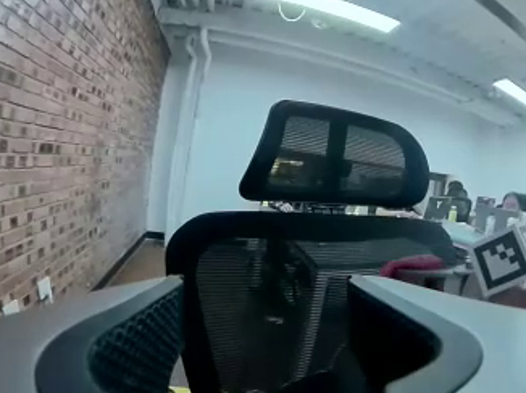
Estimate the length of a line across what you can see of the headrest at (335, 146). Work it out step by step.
Real size ≈ 17.0 cm
Endpoints: (333, 202), (337, 107)
Apparent size = √((337 - 333)² + (202 - 107)²) = 95 px
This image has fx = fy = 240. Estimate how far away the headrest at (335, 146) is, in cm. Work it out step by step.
Depth = focal length · real size / apparent size = 240 · 17.0 / 95 = 42.9 cm
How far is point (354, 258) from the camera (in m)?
0.376
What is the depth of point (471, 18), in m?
1.909
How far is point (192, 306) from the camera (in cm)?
27.3
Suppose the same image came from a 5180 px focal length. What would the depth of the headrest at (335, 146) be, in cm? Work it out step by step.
Depth = focal length · real size / apparent size = 5180 · 17.0 / 95 = 926.9 cm
